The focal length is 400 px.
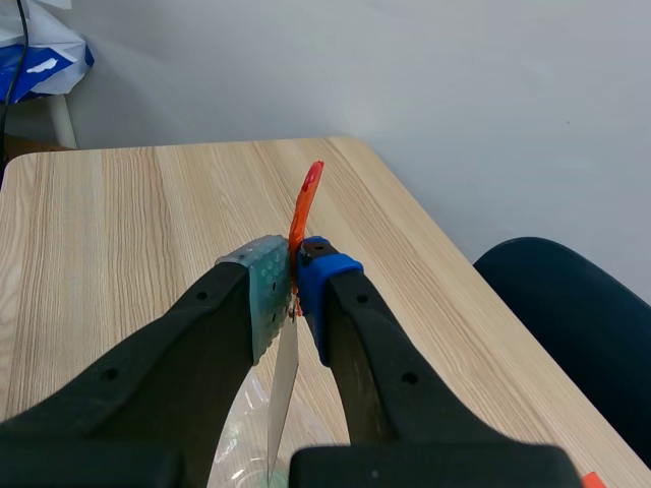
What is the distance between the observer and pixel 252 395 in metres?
0.381

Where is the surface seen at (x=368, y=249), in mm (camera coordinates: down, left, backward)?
(11, -54, -574)

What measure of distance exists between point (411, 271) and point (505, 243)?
145mm

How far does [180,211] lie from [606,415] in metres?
0.601

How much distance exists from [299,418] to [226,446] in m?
0.070

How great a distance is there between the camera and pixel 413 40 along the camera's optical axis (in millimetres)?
669

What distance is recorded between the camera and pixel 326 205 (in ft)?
2.062

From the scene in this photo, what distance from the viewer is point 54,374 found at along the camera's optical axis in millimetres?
365

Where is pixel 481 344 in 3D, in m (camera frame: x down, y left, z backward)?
(0.126, -0.185, -0.487)

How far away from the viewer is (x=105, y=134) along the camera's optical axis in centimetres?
88.6

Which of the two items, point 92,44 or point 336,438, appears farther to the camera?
point 92,44

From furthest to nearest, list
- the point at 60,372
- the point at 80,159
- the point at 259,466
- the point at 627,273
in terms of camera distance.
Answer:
the point at 627,273 → the point at 80,159 → the point at 60,372 → the point at 259,466

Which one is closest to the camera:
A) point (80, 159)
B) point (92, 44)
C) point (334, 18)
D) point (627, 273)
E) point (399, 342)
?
point (399, 342)

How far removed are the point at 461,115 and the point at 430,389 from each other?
0.750m

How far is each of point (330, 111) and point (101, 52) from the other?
1.507 ft

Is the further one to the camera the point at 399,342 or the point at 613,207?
the point at 613,207

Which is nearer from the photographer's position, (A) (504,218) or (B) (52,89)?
(B) (52,89)

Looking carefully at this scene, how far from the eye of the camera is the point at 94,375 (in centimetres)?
6.3

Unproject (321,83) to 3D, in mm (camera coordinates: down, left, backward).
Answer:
(-297, 18, -746)

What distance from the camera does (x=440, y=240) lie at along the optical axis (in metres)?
0.622

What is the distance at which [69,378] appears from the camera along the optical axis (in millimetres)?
365

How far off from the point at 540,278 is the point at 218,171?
0.506 meters

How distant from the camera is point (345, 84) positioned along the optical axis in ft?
2.430
